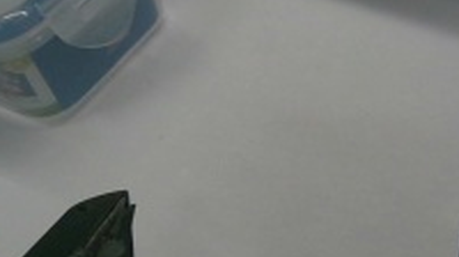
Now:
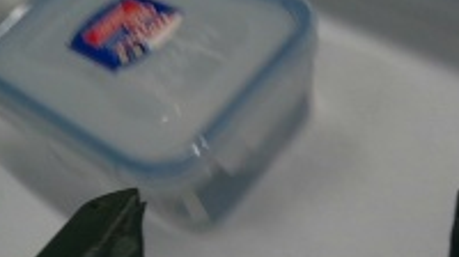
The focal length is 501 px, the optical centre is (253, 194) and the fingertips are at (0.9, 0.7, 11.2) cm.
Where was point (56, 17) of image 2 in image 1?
out of view
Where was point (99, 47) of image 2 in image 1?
out of view
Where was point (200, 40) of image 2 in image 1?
out of view
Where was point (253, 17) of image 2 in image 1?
out of view
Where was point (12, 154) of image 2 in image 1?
out of view
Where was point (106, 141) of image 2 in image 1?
out of view
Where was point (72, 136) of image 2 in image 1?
out of view
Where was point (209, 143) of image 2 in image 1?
[42, 9]
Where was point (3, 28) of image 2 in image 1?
out of view
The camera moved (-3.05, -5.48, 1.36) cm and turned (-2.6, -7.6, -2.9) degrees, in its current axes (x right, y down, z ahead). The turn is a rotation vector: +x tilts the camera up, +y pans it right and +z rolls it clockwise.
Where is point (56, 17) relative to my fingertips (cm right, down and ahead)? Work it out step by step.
Same point in image 1: out of view, so can't triangulate
Estimated depth ≈ 20.0 cm
Right of the camera = (x - centre x) · depth / focal length = (56 - 253) · 20.0 / 501 = -7.9 cm
Down from the camera = (y - centre y) · depth / focal length = (17 - 194) · 20.0 / 501 = -7.1 cm
Offset = (right, down, depth) - fingertips = (-7.9, -7.1, 20.0) - (0.9, 0.7, 11.2) = (-8.8, -7.8, 8.8) cm
If I closed now, would that point be between the fingertips? no
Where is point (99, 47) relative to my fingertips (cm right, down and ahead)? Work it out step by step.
Same point in image 1: out of view, so can't triangulate
Estimated depth ≈ 18.2 cm
Right of the camera = (x - centre x) · depth / focal length = (99 - 253) · 18.2 / 501 = -5.6 cm
Down from the camera = (y - centre y) · depth / focal length = (47 - 194) · 18.2 / 501 = -5.3 cm
Offset = (right, down, depth) - fingertips = (-5.6, -5.3, 18.2) - (0.9, 0.7, 11.2) = (-6.5, -6.0, 7.0) cm
If I closed now, would that point be between the fingertips? no
